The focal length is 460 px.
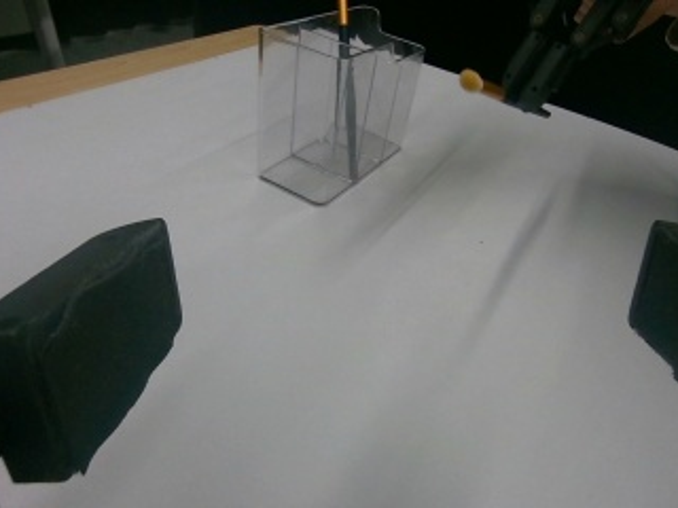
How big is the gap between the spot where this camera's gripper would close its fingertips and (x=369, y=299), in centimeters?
15.5

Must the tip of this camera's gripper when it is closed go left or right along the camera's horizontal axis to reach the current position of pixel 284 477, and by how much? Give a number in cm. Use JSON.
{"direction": "left", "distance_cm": 3.4}

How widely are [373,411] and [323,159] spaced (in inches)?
6.53

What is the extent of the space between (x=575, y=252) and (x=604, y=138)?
0.25m

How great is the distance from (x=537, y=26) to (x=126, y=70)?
0.41 m

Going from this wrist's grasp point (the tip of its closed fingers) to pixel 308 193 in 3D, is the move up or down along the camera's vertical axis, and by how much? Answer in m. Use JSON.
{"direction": "up", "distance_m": 0.037}

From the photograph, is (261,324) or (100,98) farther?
(100,98)

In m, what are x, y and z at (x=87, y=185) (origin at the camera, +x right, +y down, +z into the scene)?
(-0.162, -0.045, 0.309)

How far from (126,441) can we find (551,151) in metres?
0.43

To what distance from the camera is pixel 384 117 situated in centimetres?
33.6

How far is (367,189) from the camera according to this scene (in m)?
0.35

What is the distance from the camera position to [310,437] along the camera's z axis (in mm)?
194

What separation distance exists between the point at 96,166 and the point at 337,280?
0.627 ft

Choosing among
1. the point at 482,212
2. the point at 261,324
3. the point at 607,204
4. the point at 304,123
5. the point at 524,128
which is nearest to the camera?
the point at 261,324

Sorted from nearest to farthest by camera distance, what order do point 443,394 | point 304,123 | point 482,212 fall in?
point 443,394 → point 304,123 → point 482,212

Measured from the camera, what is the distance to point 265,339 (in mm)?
230

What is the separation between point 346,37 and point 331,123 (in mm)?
91

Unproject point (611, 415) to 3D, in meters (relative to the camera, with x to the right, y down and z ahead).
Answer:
(0.134, 0.080, 0.216)

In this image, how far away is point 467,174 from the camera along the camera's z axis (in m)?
0.38

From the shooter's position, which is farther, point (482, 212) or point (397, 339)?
point (482, 212)

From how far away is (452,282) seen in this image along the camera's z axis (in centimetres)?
27.7

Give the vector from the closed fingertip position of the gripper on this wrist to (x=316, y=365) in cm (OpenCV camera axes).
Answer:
(-2.3, 5.8, 11.5)

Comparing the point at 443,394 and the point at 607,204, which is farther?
the point at 607,204

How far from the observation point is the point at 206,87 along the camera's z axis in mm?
446

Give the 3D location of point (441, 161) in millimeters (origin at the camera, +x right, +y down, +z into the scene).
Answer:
(90, -80, 394)

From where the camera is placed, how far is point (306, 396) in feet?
0.68

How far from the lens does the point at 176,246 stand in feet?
0.90
